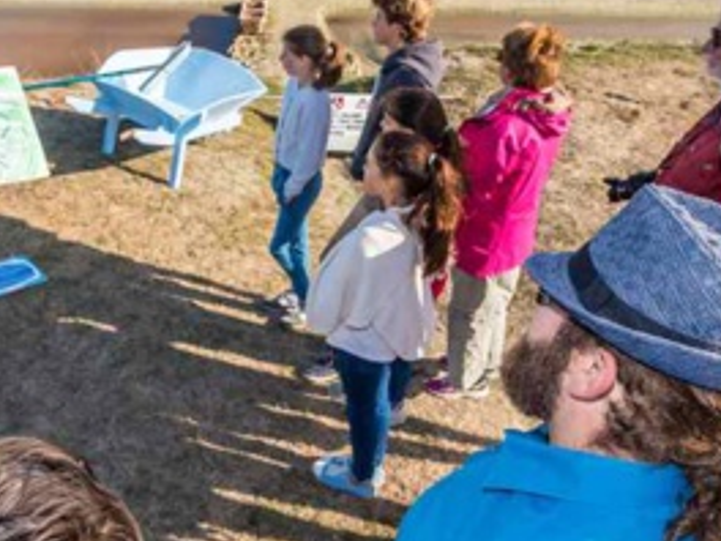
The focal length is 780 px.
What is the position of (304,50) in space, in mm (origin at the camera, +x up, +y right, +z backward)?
(1486, -383, -5099)

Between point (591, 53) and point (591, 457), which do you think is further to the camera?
point (591, 53)

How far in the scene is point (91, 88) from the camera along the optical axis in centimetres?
978

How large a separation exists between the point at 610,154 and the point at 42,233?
6.30m

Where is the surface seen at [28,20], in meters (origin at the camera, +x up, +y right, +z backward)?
(4.72, -6.27, -13.72)

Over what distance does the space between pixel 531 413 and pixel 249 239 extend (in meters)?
5.43

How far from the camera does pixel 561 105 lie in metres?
4.46

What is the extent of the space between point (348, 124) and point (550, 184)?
2.24 meters

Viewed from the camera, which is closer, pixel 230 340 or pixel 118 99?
pixel 230 340

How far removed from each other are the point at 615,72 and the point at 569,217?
5118 mm

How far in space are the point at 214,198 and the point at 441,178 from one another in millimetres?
4175

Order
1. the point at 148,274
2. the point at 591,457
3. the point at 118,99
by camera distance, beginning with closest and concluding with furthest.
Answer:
the point at 591,457 < the point at 148,274 < the point at 118,99

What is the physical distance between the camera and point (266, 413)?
5136mm

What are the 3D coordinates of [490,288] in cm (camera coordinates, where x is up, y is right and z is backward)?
(-9, 79, -496)

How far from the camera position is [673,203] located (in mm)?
1773

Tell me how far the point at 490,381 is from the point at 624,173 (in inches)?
164

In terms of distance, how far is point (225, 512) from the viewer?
4408 millimetres

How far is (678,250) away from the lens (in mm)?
1700

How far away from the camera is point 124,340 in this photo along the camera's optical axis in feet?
18.2

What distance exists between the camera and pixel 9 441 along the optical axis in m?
1.55

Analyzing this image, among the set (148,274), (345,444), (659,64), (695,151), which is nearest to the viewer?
(695,151)

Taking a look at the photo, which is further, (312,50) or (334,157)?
(334,157)

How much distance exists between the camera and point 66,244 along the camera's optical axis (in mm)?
6550
